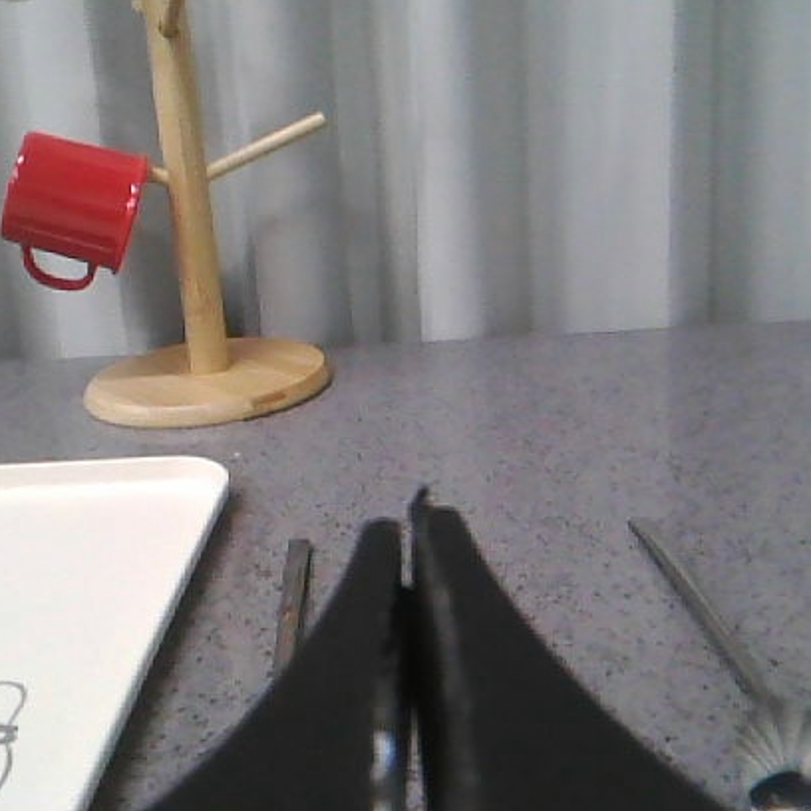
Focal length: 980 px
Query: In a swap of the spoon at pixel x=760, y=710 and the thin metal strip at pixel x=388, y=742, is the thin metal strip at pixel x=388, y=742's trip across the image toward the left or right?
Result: right
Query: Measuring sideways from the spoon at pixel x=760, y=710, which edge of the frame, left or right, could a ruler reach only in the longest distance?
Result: left
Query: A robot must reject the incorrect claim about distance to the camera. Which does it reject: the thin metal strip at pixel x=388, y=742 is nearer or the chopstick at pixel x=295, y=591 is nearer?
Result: the chopstick is nearer
